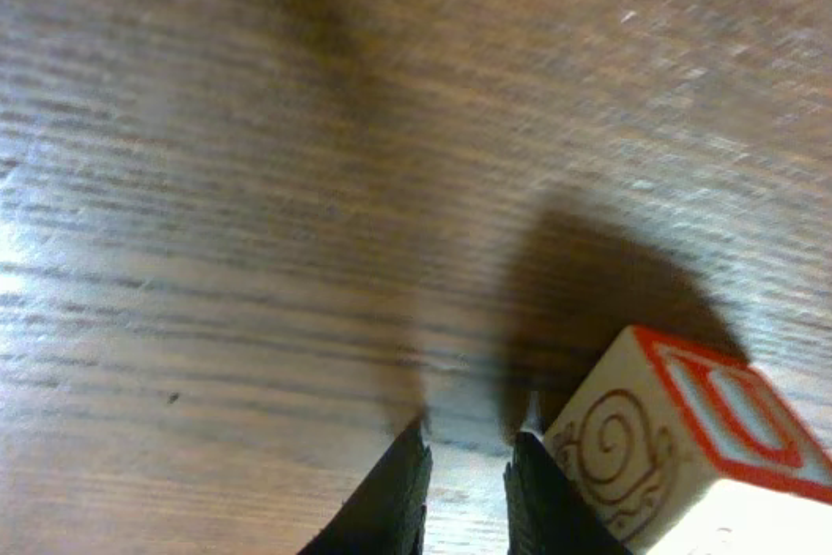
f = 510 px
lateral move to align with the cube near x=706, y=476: right by 3.1 cm
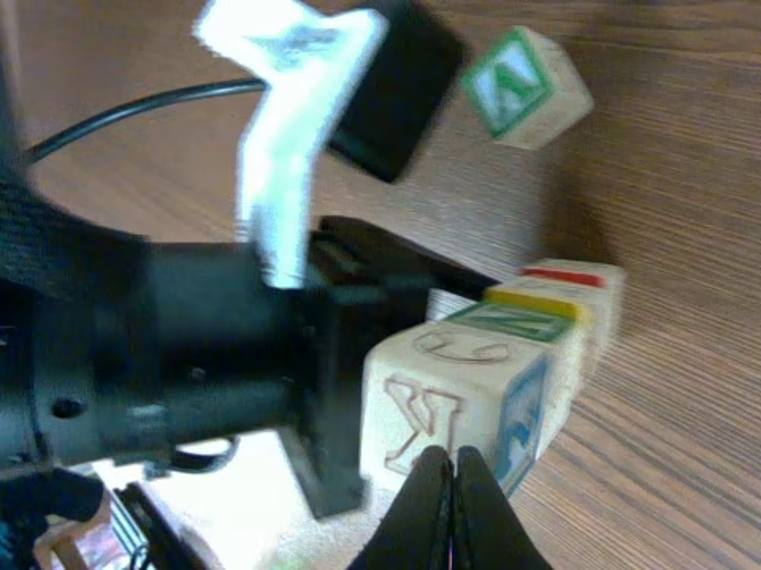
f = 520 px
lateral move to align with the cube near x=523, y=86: right by 2.5 cm
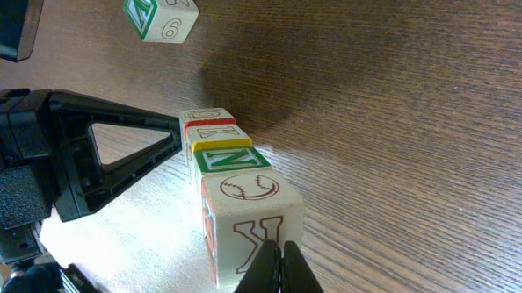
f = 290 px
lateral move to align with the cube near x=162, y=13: left by 7.1 cm
